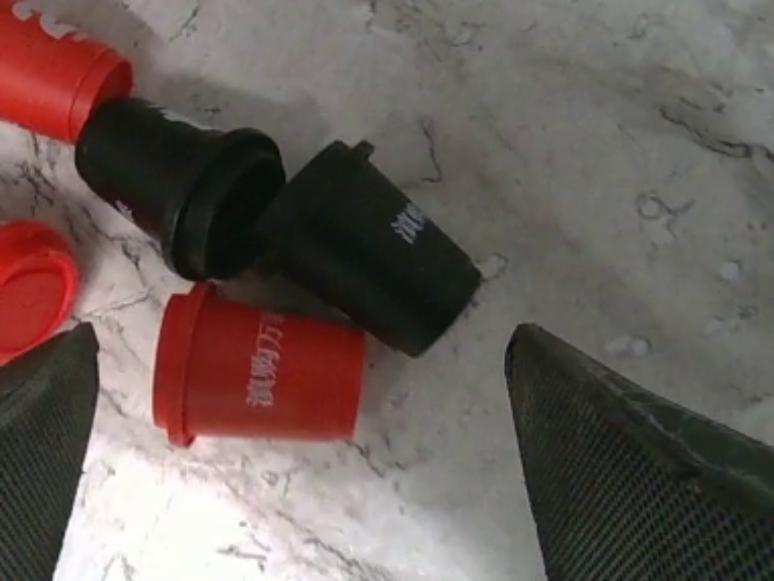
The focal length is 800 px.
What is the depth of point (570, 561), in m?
0.11
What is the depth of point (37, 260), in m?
0.18
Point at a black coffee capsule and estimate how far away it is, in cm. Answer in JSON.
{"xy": [343, 231], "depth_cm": 16.0}
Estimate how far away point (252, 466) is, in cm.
18.9
